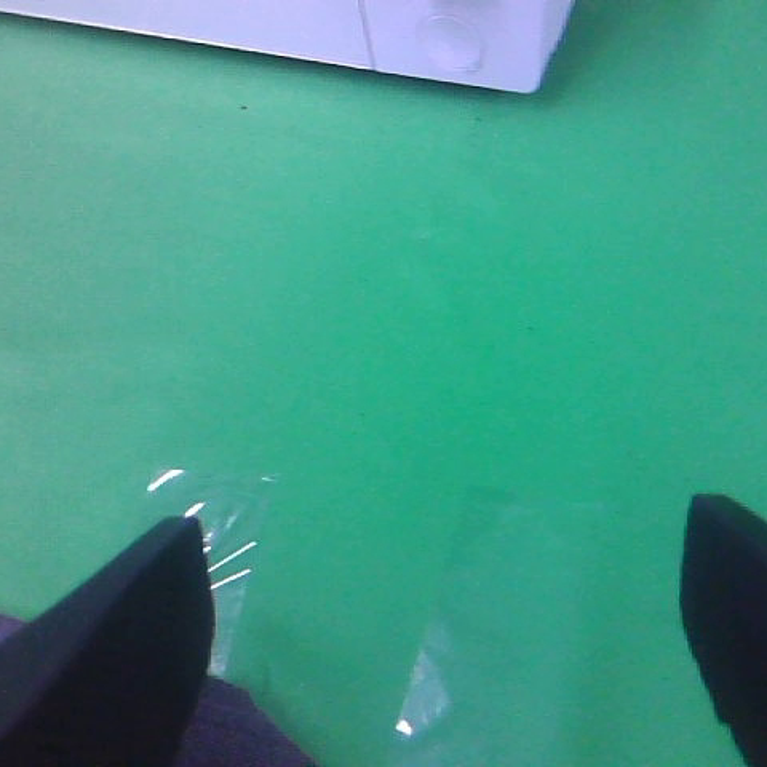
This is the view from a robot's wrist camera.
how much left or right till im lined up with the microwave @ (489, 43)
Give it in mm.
Looks like 32 mm right.
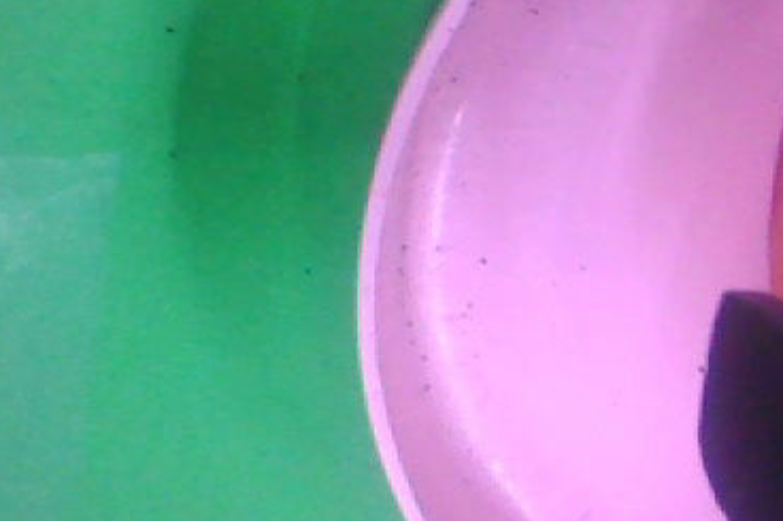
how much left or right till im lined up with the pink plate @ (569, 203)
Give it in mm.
Looks like 48 mm right.
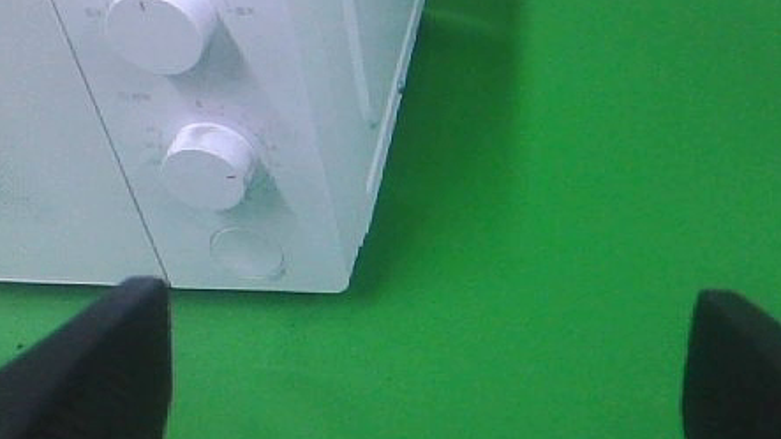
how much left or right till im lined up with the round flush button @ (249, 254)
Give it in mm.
Looks like 87 mm left.
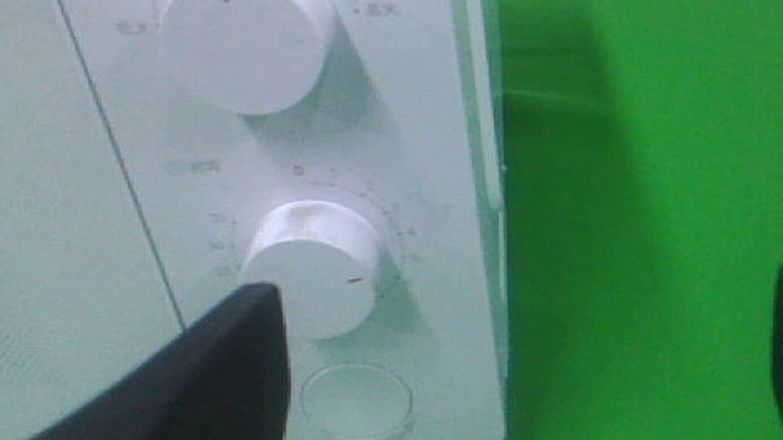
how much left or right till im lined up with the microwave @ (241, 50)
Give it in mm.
Looks like 66 mm left.
